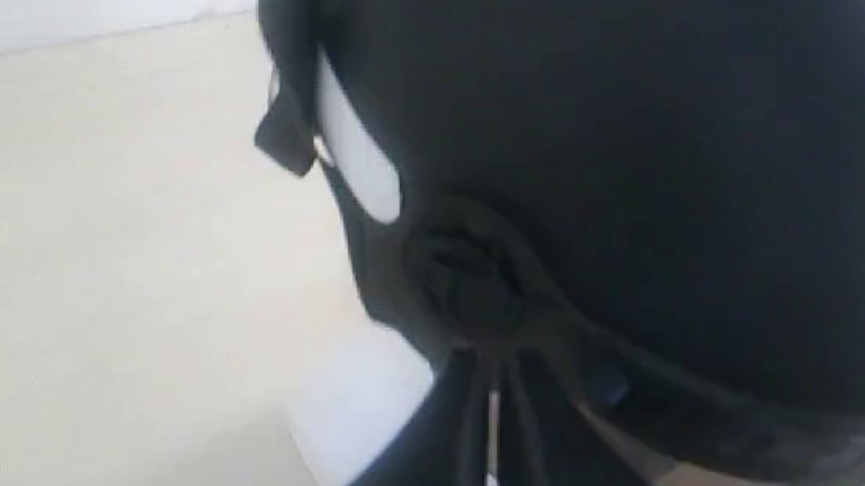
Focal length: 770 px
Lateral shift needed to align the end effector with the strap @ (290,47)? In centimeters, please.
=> 5.8 left
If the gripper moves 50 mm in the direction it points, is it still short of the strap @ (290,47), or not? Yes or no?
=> Yes
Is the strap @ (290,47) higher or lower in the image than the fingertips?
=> Higher
